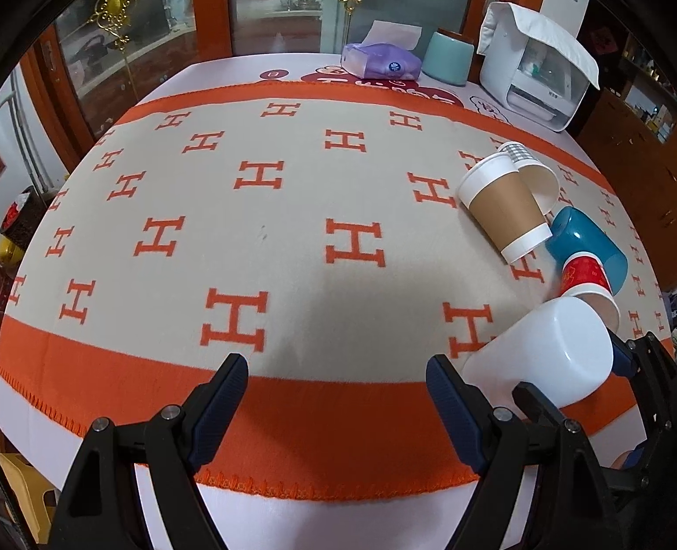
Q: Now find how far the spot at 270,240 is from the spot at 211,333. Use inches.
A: 3.3 inches.
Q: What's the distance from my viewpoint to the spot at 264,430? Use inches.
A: 5.5 inches.
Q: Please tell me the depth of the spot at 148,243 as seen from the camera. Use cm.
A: 19.7 centimeters.
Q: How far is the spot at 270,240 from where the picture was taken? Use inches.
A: 8.2 inches.
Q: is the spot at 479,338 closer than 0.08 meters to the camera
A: No.
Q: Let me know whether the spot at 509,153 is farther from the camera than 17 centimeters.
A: Yes.
